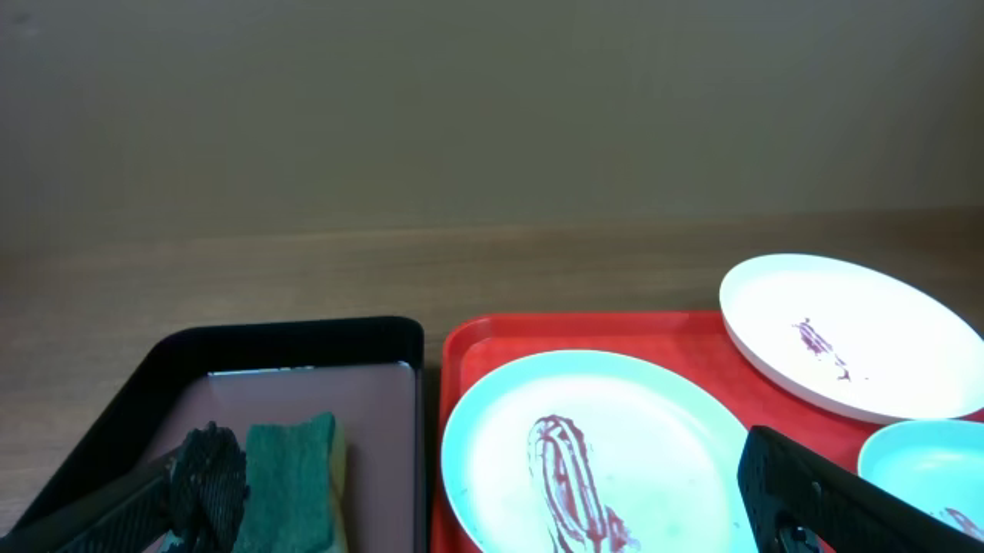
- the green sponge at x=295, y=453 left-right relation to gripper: Left
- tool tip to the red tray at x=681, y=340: 35.5 centimeters
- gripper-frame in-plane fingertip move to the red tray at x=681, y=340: 15.6 centimeters right, 15.6 centimeters down
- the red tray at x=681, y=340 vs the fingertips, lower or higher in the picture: Higher
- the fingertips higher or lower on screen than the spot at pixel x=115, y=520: Higher
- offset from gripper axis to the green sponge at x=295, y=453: 10.6 centimeters left, 13.1 centimeters down
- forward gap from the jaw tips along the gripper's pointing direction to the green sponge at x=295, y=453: 12.8 centimeters
